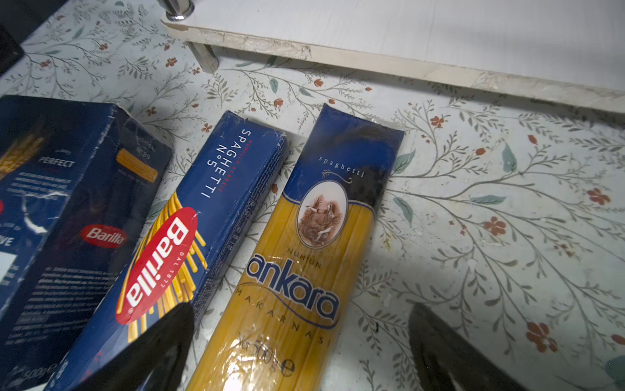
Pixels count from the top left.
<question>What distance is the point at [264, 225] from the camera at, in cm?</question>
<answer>21 cm</answer>
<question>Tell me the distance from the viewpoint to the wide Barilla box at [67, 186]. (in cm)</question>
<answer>16 cm</answer>
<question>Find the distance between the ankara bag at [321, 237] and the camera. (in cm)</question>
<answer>17 cm</answer>
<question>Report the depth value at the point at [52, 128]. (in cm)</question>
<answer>18 cm</answer>
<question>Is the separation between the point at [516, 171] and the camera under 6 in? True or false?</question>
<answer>false</answer>
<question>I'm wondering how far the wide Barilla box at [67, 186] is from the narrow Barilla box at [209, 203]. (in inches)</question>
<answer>4 in</answer>
